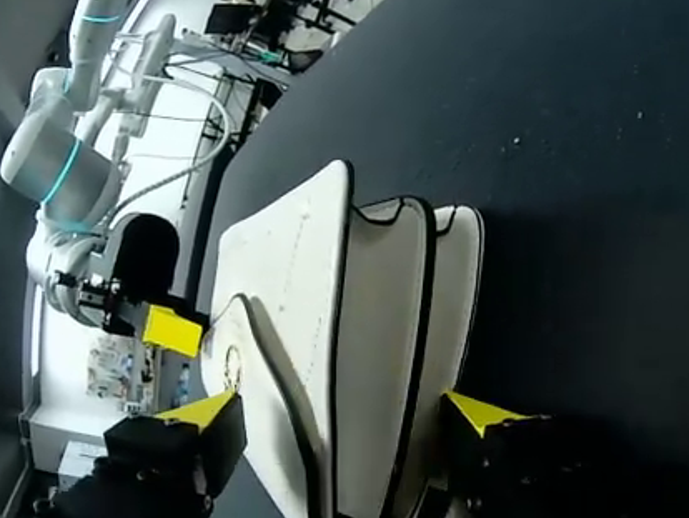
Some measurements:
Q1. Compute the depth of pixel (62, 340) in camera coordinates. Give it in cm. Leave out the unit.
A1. 396.2

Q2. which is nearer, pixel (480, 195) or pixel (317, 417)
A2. pixel (317, 417)

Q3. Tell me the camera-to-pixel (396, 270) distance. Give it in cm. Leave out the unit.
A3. 10.5

